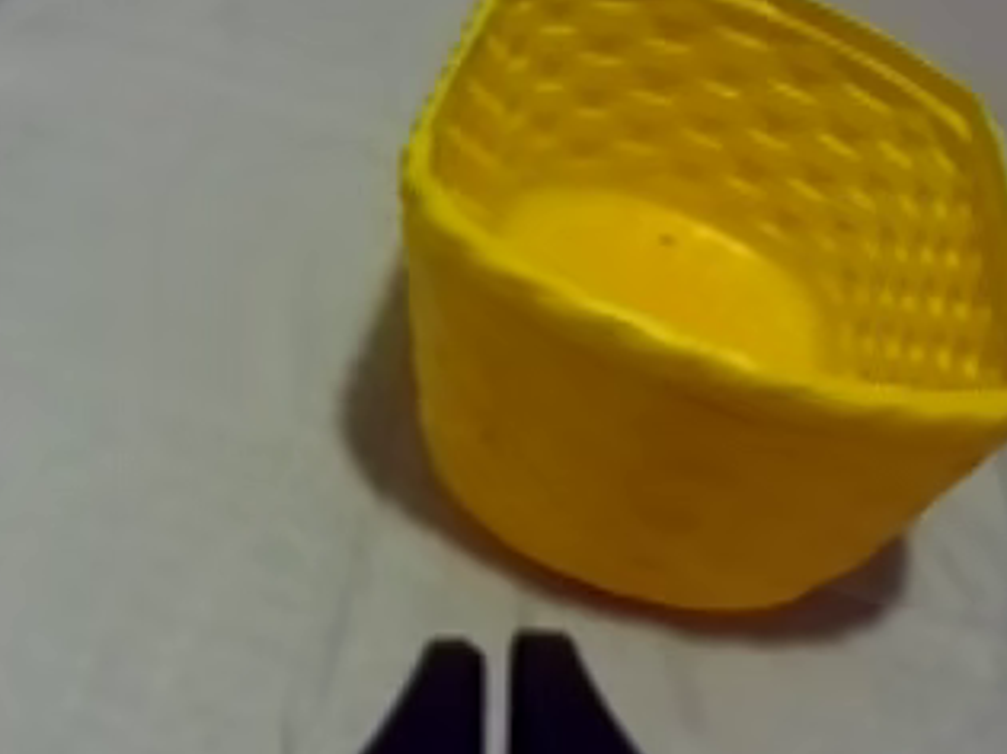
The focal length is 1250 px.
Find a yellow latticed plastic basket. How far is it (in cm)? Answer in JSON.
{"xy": [730, 305], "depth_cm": 45.9}
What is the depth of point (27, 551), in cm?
30.3
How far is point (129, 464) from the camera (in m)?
0.333
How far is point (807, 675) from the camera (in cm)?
34.7
